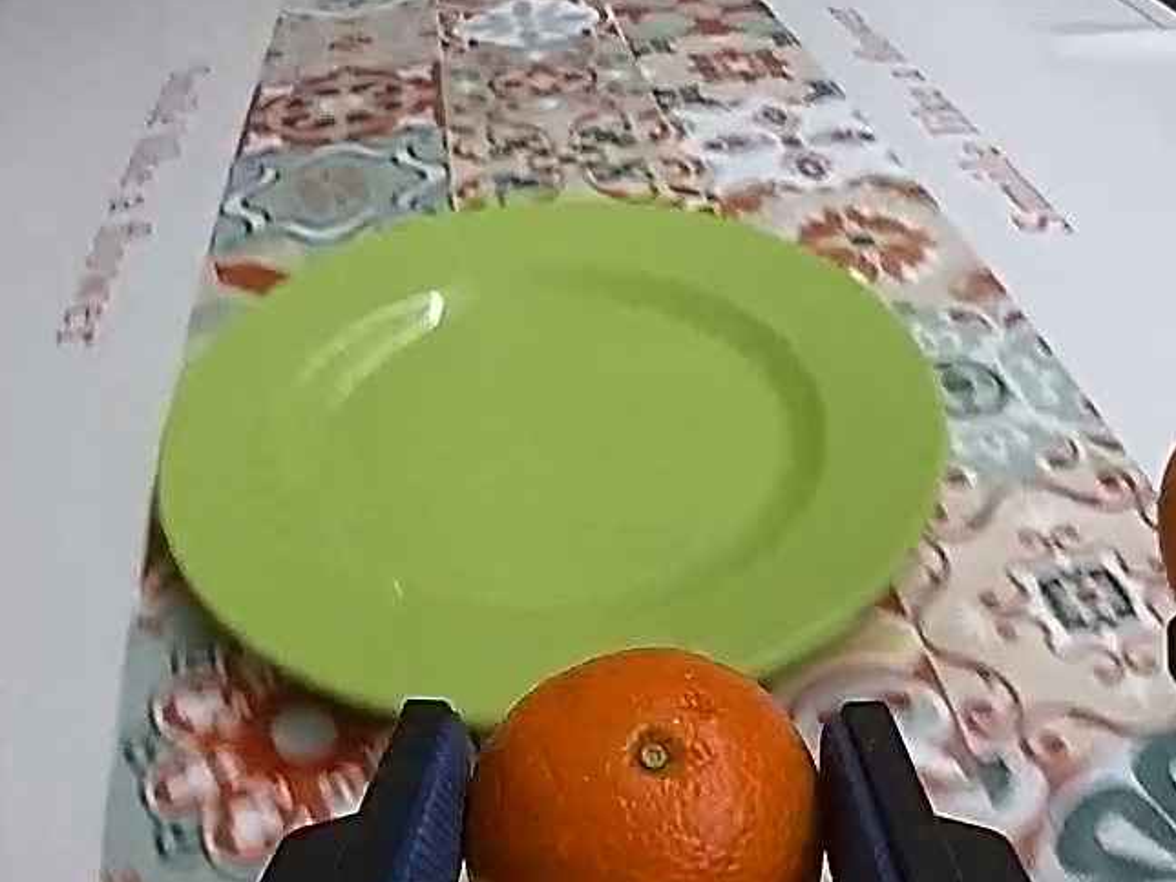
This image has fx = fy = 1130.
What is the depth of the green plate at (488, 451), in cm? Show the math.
True size ~ 21.4 cm
Edge pixels: (162, 524), (933, 386)
Size in pixels = sqrt((933 - 162)**2 + (524 - 386)**2) = 783 px
Distance = focal length * true size / size in pixels = 1130 * 21.4 / 783 = 30.9 cm
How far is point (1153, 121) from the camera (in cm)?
51.8
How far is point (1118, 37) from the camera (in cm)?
60.9
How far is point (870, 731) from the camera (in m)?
0.111
